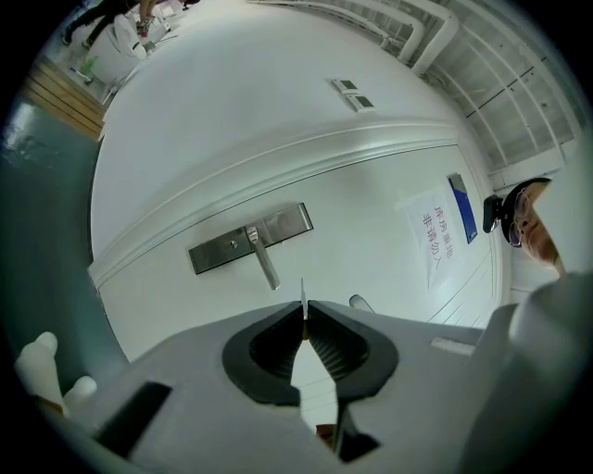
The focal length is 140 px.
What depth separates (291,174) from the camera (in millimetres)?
326

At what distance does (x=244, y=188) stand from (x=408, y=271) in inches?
19.12

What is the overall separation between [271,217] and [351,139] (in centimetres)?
30.2

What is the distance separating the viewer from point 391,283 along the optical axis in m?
0.321

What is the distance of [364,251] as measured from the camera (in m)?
0.326

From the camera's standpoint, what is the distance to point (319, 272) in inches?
12.62

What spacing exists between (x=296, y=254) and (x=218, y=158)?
1.054 ft

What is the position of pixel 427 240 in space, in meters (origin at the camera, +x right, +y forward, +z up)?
(0.389, 0.329, -0.014)

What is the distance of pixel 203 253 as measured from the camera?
12.07 inches

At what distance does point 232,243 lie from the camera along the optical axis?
311 millimetres

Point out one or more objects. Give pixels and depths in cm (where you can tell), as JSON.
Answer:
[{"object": "key", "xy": [303, 294]}, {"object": "lock plate", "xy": [250, 240], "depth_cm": 31.2}]

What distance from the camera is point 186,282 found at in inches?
12.06

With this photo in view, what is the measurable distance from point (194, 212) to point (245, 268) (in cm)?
19.8

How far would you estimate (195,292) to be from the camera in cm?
30.6

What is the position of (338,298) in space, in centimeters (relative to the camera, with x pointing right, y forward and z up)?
(10.1, 31.7, -15.4)
